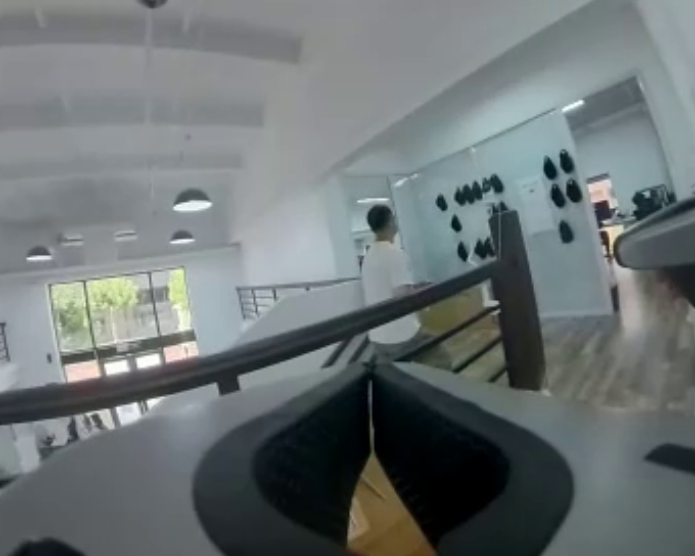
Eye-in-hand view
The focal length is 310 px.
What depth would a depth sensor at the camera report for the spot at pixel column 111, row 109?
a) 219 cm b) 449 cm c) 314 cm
c
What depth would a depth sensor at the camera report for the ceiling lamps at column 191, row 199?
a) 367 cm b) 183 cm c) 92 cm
a
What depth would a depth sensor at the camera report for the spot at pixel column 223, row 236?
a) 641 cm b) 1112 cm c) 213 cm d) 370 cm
a
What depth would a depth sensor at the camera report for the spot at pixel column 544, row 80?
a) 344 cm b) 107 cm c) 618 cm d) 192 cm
d
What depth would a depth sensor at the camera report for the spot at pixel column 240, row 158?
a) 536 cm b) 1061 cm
a
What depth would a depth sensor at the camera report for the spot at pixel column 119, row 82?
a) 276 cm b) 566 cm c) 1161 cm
a
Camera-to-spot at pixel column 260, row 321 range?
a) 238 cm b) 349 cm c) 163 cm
a
